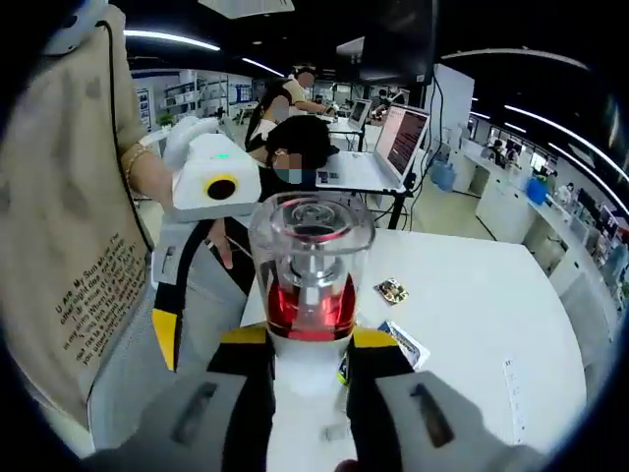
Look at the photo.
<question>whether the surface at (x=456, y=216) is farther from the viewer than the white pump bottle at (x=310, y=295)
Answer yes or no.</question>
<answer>Yes.</answer>
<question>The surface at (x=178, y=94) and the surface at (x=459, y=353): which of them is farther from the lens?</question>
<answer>The surface at (x=178, y=94).</answer>
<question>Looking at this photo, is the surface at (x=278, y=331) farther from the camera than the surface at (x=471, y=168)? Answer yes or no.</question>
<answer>No.</answer>
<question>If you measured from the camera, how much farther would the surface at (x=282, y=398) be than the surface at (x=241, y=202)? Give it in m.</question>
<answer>About 0.078 meters.</answer>
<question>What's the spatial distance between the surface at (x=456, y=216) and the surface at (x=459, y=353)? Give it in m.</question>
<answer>About 2.567 meters.</answer>
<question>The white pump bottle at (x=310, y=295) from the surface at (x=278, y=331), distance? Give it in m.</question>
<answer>About 0.026 meters.</answer>
